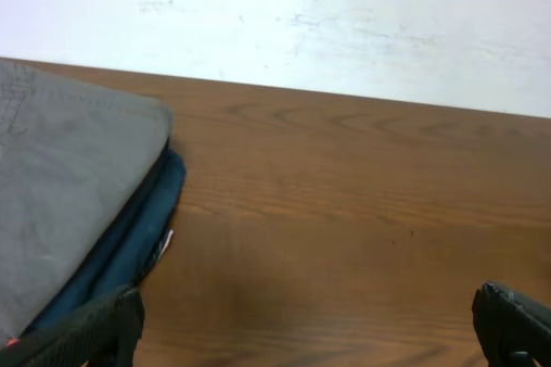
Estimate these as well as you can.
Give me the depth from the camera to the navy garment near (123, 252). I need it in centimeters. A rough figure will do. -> 36 cm
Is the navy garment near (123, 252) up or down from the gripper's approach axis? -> down
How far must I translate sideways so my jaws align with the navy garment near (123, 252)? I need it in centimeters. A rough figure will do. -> left by 19 cm
